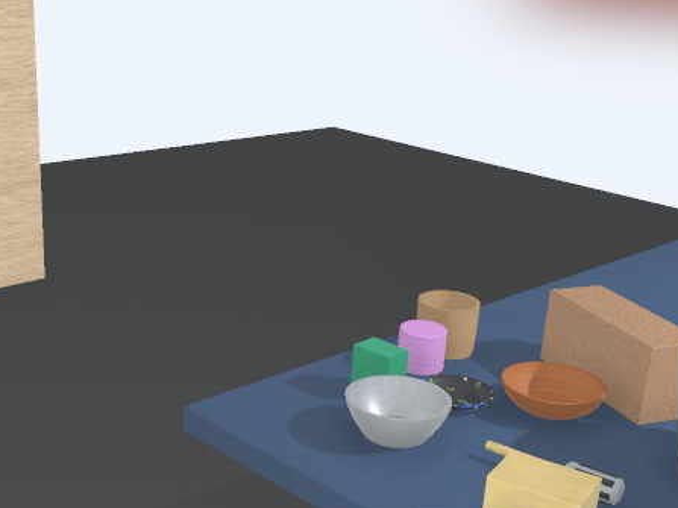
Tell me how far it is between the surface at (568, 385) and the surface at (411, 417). About 19.6 cm
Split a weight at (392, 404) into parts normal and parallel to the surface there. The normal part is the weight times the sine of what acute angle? About 32 degrees
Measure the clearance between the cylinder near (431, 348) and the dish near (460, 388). About 2.7 cm
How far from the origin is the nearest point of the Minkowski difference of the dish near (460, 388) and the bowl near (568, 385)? About 1.1 cm
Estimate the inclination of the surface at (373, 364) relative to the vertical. About 0 degrees
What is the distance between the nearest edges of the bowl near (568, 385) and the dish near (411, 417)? About 7.9 cm
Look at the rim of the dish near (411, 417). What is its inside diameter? About 9.5 cm
